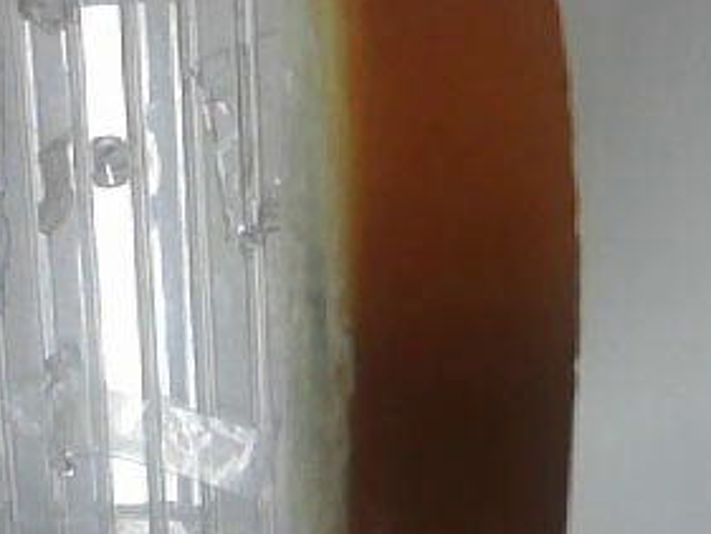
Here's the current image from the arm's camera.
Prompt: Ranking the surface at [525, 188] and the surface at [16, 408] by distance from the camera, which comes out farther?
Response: the surface at [16, 408]

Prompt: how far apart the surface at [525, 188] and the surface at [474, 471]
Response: roughly 2.5 centimeters

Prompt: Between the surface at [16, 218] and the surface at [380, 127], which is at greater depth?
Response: the surface at [16, 218]

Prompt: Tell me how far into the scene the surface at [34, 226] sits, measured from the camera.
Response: roughly 25.4 centimeters

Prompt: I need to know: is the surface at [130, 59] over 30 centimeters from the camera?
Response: no

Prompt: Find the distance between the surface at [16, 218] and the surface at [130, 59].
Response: roughly 4.1 centimeters

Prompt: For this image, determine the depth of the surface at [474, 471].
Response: roughly 11.2 centimeters

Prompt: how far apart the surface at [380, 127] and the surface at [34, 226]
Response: roughly 15.8 centimeters

